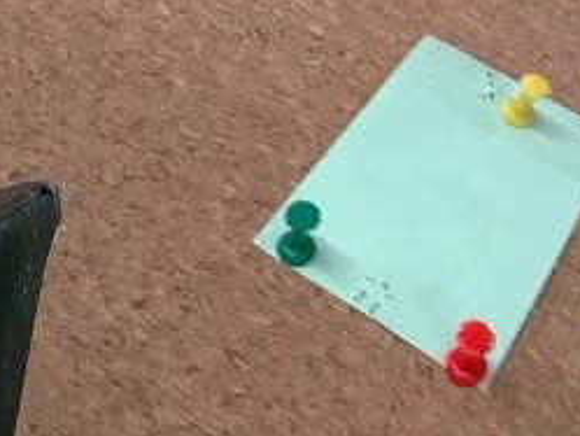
### If I want to set a napkin beside the green note on the side facing the green pushpin near (x=296, y=234), which side of the green note is that in the image, left or right?
Left.

### From the camera's view, which of left or right makes the statement 'the green pushpin near (x=296, y=234) lies to the ___ of the green note' true?
Left.

### A scanner reads this picture one horizontal line at a time, beginning with the top line. Which of the green pushpin near (x=296, y=234) or the red pushpin near (x=469, y=360) does it reach first?
The green pushpin.

### Which direction, left or right, would you tug the red pushpin near (x=469, y=360) to get it farther from the middle of the image?
Right.

